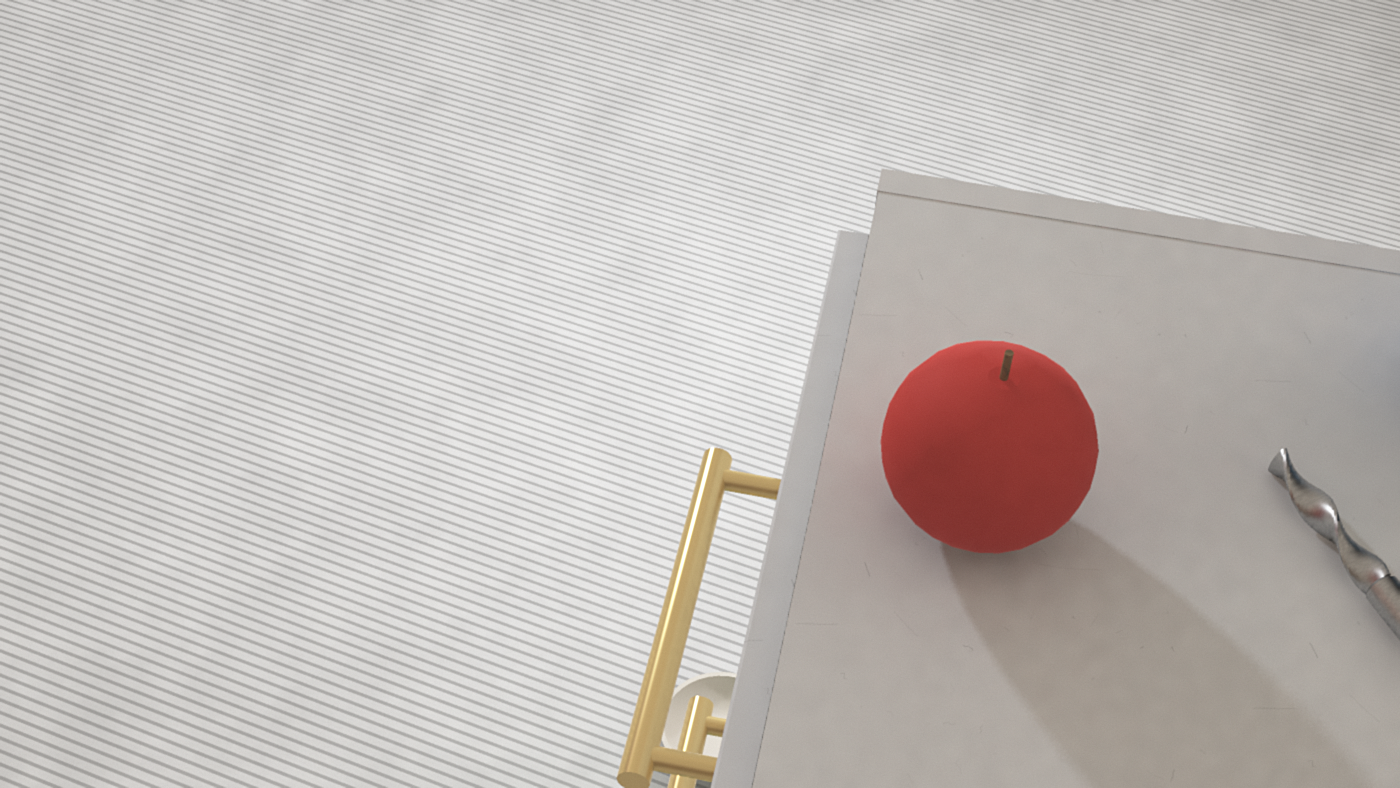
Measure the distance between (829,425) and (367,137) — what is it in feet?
3.818

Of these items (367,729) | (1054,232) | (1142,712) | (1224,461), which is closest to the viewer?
(1142,712)

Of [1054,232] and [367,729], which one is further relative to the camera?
[367,729]

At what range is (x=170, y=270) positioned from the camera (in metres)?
1.574

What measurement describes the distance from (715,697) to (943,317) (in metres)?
0.698

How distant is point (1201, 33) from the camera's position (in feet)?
6.062

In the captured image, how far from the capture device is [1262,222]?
1.664m

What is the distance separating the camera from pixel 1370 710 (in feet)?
1.774

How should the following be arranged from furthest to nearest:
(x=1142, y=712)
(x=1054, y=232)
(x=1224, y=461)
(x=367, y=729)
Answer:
(x=367, y=729) > (x=1054, y=232) > (x=1224, y=461) > (x=1142, y=712)

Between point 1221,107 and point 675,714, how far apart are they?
2.756ft

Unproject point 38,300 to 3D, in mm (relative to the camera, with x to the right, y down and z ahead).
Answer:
(-527, -74, 1545)

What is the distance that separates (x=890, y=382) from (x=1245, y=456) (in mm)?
113

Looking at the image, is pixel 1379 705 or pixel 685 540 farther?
pixel 685 540

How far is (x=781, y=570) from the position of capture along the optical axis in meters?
0.585

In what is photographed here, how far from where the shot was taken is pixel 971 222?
26.54 inches

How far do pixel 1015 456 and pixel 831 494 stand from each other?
0.238 feet

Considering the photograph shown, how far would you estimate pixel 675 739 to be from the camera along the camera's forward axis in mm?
1274

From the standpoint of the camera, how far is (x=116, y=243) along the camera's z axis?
5.227 ft

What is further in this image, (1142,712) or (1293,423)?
(1293,423)

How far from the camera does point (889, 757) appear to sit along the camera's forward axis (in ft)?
1.720

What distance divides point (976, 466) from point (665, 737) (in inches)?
29.85

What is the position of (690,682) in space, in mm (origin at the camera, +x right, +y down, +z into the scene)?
(-6, 192, 1288)

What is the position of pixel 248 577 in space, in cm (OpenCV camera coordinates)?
(-31.8, 12.9, 136.5)
